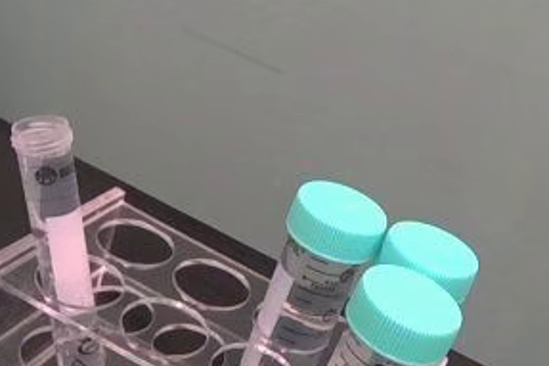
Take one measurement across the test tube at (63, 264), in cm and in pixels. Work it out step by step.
Actual span ≈ 1.6 cm
Edges: (39, 268), (88, 261)
Apparent span = sqrt((88 - 39)^2 + (268 - 261)^2) = 49 px
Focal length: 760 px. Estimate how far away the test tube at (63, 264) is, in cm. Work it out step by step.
Depth = focal length * actual span / apparent span = 760 * 1.6 / 49 = 24.8 cm
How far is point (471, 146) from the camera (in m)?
0.76
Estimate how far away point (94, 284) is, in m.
0.28
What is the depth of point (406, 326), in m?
0.23
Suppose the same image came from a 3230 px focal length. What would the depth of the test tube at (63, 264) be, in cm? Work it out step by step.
Depth = focal length * actual span / apparent span = 3230 * 1.6 / 49 = 105.5 cm
